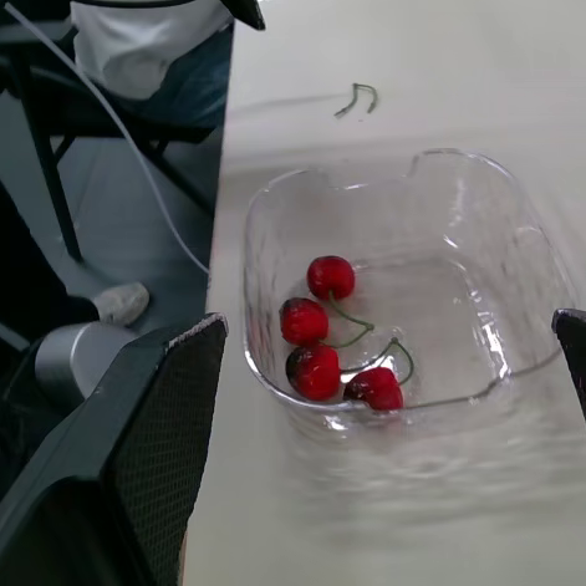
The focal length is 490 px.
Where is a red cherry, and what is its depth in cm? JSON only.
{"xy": [330, 274], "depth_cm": 30.2}
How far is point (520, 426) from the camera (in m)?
0.261
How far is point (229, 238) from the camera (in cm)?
35.4
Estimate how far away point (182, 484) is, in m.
0.074
